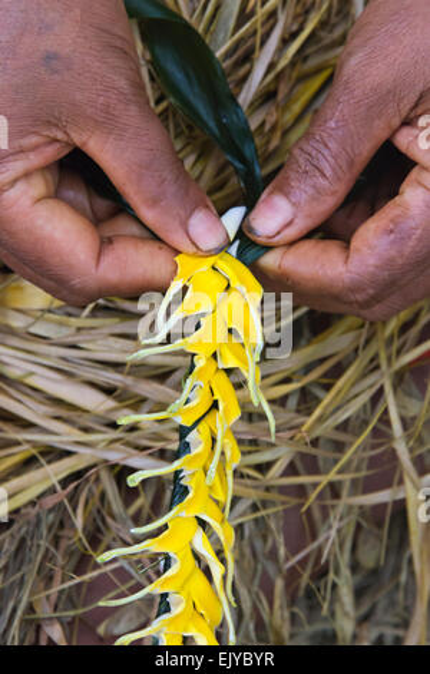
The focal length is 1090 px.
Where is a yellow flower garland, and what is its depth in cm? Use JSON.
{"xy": [202, 448], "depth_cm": 36.8}
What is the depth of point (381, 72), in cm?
40.6
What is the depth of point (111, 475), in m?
0.507
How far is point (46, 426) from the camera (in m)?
0.491
